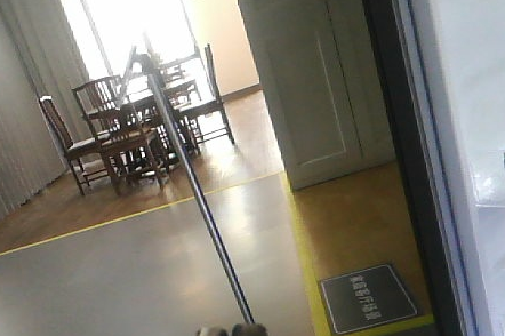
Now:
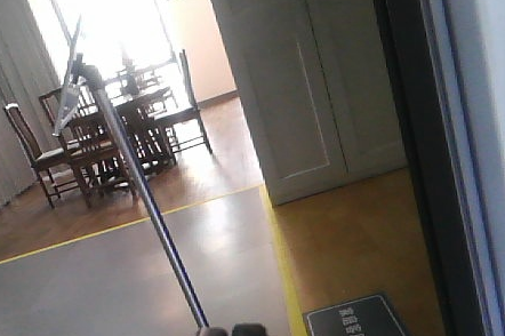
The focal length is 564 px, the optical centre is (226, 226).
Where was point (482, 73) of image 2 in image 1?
[435, 52]
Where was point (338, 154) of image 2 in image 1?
[355, 142]
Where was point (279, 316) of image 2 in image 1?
[296, 283]
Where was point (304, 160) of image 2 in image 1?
[322, 148]
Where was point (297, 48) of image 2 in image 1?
[316, 42]
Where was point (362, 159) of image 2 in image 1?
[377, 147]
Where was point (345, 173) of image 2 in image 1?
[361, 160]
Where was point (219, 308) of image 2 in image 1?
[242, 278]
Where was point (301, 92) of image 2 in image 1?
[319, 83]
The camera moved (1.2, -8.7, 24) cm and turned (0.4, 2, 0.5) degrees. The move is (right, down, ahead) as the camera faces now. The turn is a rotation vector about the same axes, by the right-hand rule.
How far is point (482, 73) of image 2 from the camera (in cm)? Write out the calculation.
Match in image 1: (435, 52)
Lens distortion: small
Corrected for the turn = (435, 52) rotated by (-0.4, -2, -0.5) degrees = (411, 57)
Disparity in x = 411 − 482 = -71 px
Pixels from centre = 411 − 226 = 185 px
Depth = (focal length × move right − pixels from centre × move ahead) / disparity = (564 × 1.2 − 185 × 24) / (-71) = (676.8 − 4440) / (-71) = -3763.2 / (-71) = 53.0 cm
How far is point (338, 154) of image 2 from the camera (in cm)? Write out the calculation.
Match in image 1: (355, 142)
Lens distortion: small
Corrected for the turn = (355, 142) rotated by (-0.4, -2, -0.5) degrees = (334, 146)
Disparity in y = 146 − 154 = -8 px, too small to triangulate
Depth by eye ≈ 342.7 cm
